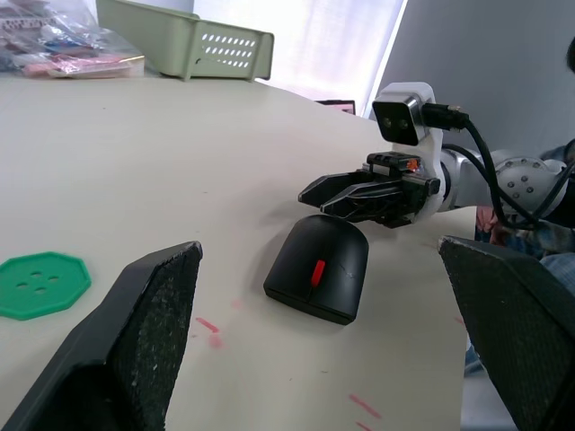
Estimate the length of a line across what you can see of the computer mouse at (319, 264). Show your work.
True span ≈ 5.8 cm
Opposite edges: (279, 251), (363, 279)
Apparent span = √((363 - 279)² + (279 - 251)²) = 89 px
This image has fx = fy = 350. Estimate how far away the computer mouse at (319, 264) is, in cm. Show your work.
Distance from the camera = focal length · true span / apparent span = 350 · 5.8 / 89 = 22.8 cm
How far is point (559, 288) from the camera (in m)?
0.066
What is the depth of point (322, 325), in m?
0.213
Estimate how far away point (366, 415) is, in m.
0.166
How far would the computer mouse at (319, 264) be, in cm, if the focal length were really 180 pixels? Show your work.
Distance from the camera = focal length · true span / apparent span = 180 · 5.8 / 89 = 11.7 cm
